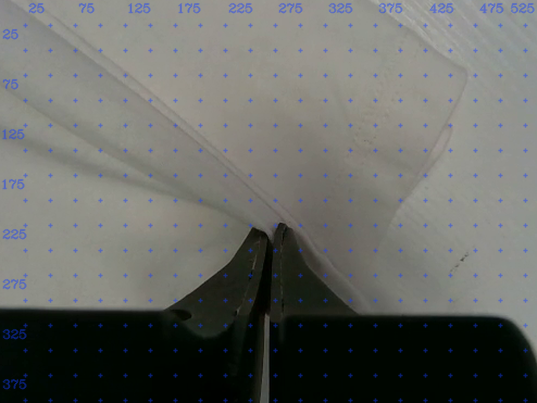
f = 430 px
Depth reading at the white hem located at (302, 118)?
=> 0.159 m
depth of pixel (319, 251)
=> 0.163 m
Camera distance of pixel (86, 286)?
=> 0.173 m
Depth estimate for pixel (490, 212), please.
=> 0.158 m
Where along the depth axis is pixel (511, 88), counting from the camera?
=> 0.152 m
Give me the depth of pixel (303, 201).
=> 0.162 m
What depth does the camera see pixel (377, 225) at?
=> 0.161 m
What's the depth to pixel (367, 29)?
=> 0.153 m
